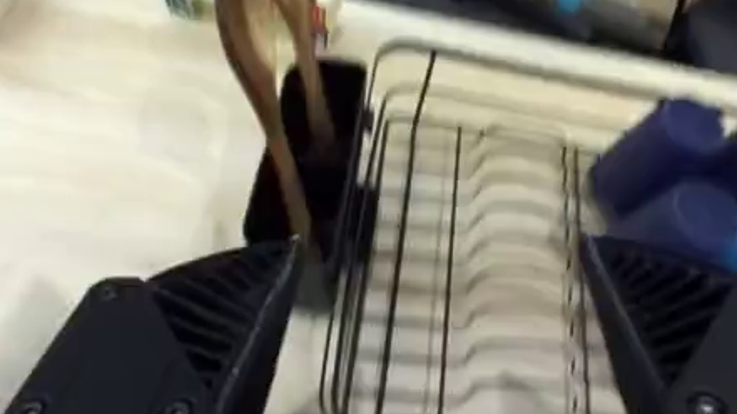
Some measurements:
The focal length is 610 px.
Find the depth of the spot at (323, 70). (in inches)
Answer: 16.6 inches
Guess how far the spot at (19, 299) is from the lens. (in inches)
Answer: 17.6 inches
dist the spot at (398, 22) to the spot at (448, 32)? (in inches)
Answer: 2.0 inches
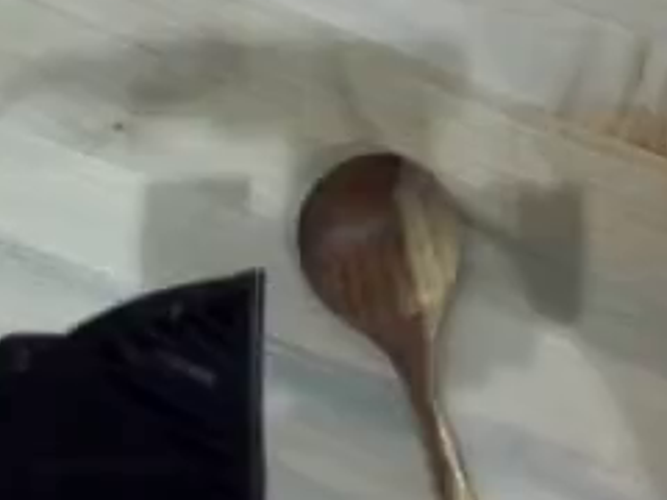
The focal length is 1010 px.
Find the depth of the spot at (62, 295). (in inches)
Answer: 17.3 inches
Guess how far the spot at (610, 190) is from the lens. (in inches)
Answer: 18.0 inches
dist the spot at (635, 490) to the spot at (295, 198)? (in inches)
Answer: 8.1 inches
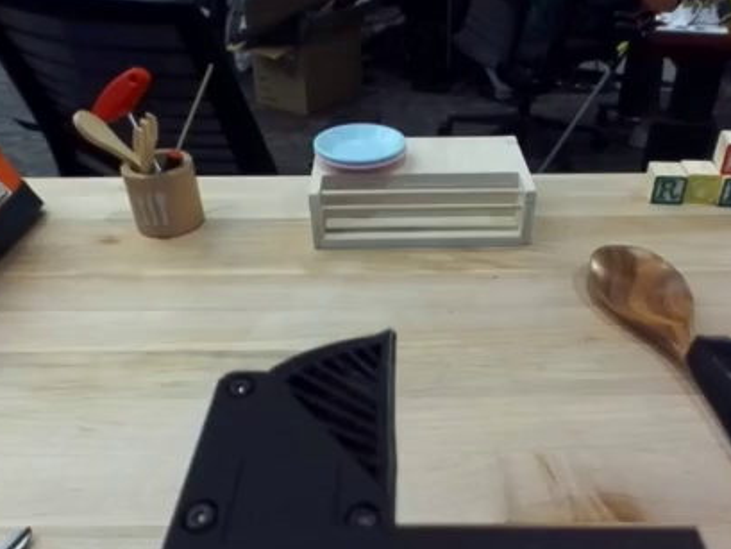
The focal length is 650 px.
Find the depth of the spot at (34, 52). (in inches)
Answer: 39.3 inches
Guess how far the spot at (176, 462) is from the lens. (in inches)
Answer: 14.6 inches
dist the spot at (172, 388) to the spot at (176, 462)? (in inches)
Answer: 2.5 inches
